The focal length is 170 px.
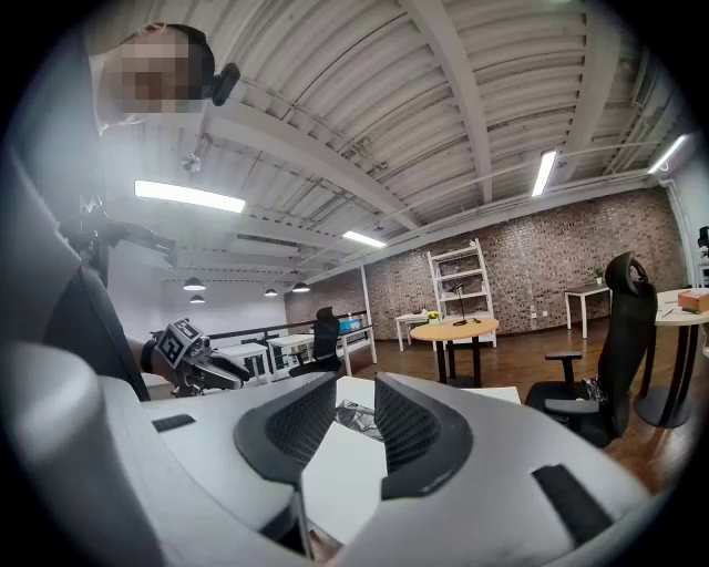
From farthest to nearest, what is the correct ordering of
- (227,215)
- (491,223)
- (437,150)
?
(491,223)
(227,215)
(437,150)

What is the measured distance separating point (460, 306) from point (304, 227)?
3.838m

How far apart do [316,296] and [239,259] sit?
3128 mm

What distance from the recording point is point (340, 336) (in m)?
2.558

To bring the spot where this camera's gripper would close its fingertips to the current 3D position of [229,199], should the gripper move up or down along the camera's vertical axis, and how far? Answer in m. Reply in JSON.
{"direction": "up", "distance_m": 0.951}

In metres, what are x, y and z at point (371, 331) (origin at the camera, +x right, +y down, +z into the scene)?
(0.295, 0.898, 3.167)

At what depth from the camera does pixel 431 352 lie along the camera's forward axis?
119.05 inches

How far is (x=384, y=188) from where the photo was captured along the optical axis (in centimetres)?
254.5

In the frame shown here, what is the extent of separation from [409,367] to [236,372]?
2.815 metres

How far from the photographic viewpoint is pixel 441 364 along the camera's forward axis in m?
1.587

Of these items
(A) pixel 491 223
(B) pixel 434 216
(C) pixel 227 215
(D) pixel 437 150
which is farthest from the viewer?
(B) pixel 434 216

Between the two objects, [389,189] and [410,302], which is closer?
[389,189]

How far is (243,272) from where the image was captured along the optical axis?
5317mm

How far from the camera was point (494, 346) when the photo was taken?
7.807ft

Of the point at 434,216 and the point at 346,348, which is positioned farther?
the point at 434,216

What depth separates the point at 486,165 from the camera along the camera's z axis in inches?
65.47

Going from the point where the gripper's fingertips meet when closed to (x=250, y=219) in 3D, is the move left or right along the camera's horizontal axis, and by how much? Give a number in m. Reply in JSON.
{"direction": "left", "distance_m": 1.890}

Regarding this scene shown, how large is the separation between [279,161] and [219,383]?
2342 millimetres

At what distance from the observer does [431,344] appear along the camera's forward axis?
345.6 cm

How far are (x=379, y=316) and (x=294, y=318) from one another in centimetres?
368.9

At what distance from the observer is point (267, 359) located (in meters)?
2.743

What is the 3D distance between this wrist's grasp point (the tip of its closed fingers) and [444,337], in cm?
160.5

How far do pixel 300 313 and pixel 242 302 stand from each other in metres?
2.258

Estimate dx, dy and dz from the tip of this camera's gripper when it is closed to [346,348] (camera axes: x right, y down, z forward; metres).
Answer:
(-0.156, 0.942, 2.438)

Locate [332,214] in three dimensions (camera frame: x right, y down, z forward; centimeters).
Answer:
(-45.9, -139.1, 307.9)

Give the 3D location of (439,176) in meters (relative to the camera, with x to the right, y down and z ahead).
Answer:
(1.375, -1.814, 2.313)
